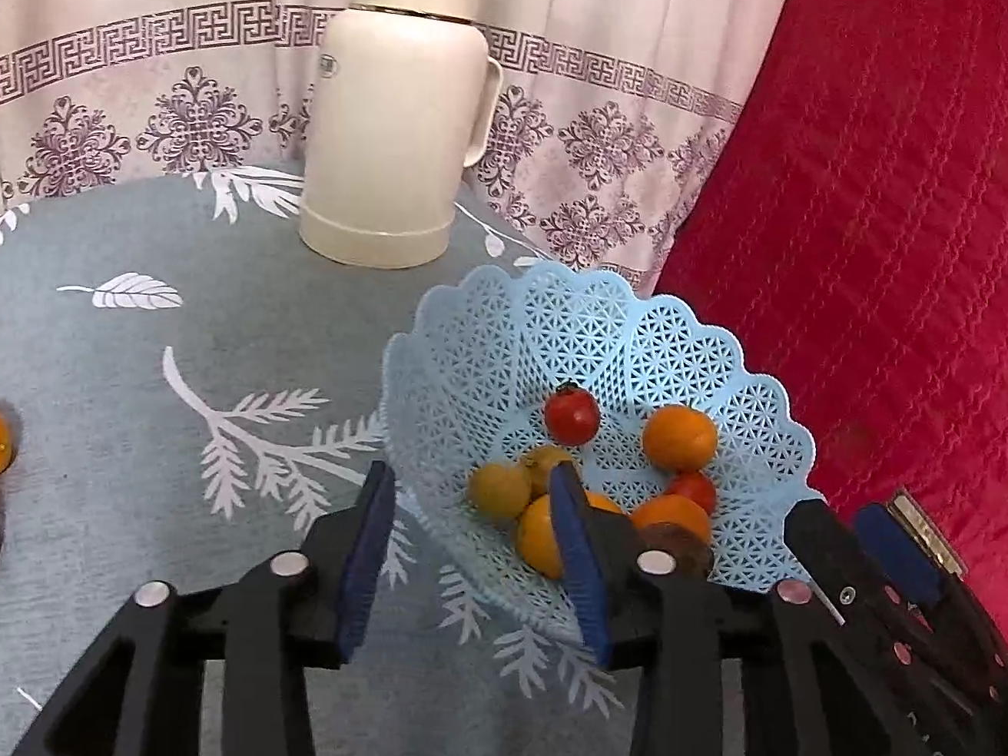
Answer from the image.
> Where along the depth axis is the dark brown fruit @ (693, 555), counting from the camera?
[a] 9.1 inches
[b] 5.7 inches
[b]
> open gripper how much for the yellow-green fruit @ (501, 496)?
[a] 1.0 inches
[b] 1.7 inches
[a]
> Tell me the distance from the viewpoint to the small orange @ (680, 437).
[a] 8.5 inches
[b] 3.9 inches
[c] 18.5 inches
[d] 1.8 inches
[a]
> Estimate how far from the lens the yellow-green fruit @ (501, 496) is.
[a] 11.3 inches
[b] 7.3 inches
[b]
